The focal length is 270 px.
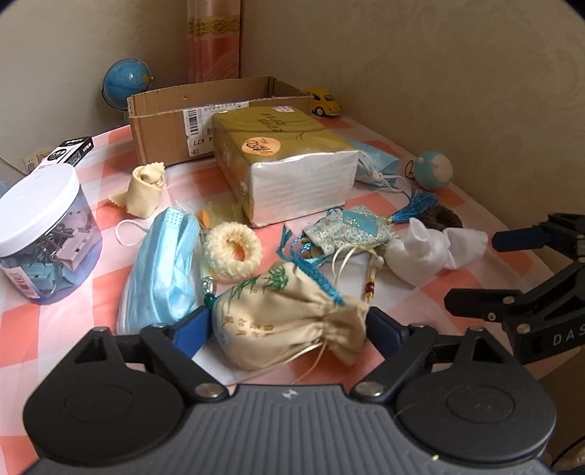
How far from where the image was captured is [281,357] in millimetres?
122

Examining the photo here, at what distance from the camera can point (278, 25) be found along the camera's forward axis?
0.526 m

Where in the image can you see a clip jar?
(40, 234)

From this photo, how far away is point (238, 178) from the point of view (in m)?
0.217

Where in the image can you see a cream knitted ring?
(233, 251)

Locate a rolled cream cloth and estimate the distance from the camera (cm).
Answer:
(144, 190), 20.4 cm

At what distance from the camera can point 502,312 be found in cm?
10.6

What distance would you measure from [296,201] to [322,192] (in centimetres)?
2.4

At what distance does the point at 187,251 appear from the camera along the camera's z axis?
16.1 centimetres

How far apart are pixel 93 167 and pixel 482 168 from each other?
0.520 m

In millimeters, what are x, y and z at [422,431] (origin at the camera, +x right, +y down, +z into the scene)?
(28, 39, 43)

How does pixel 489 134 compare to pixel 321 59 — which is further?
pixel 321 59

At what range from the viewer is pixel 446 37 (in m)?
0.235

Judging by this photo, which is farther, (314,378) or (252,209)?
(252,209)

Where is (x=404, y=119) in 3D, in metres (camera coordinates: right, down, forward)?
(0.177, -0.194, 0.361)

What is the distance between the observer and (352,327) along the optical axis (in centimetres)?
12.0

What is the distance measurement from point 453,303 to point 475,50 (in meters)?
0.317

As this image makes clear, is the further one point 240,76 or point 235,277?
point 240,76

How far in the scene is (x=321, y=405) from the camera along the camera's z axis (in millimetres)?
55

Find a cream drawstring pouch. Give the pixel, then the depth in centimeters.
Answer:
(282, 314), 12.9 centimeters

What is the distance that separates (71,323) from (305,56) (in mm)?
623
